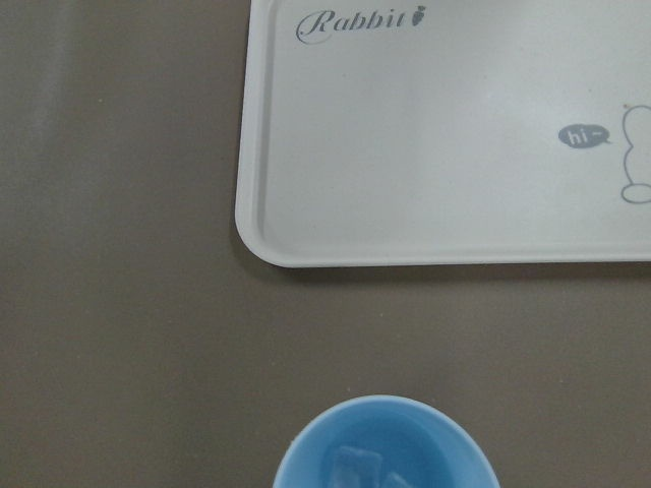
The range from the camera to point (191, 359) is 26 centimeters.
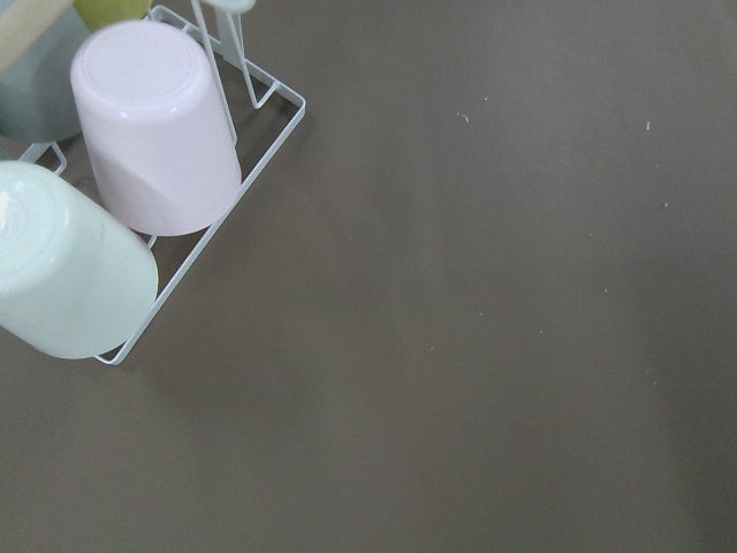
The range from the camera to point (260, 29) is 42 centimeters.
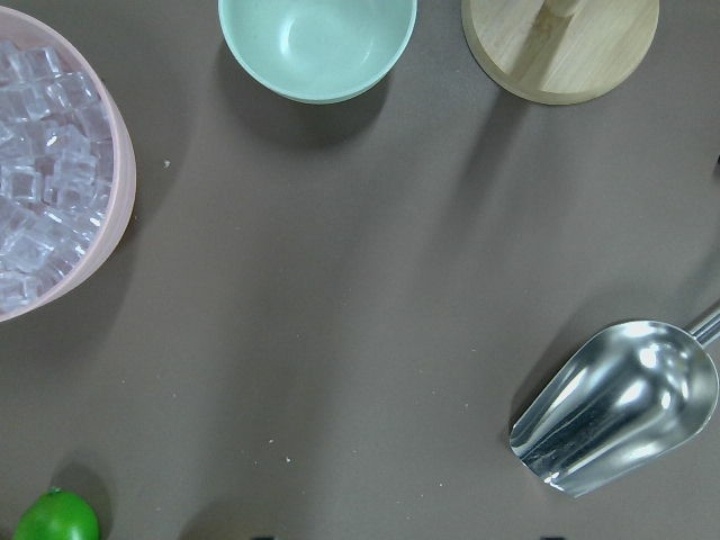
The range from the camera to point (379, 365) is 40 centimeters.
